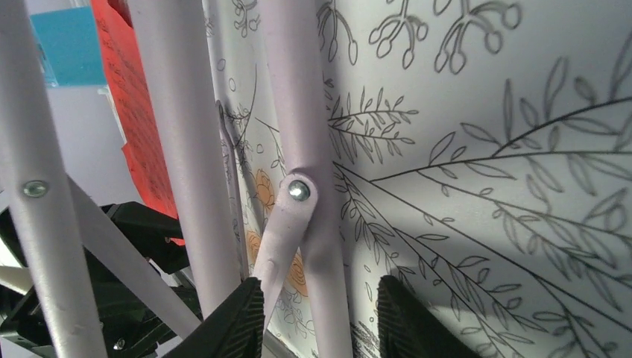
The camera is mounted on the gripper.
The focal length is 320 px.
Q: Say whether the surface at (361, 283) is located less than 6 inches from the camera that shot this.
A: yes
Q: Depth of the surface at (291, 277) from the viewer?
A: 6.1 inches
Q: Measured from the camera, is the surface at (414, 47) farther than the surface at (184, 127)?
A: no
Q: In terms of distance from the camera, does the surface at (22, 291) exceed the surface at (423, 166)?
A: yes
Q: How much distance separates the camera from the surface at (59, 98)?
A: 25.2 inches
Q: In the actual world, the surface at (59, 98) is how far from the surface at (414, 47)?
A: 31.7 inches
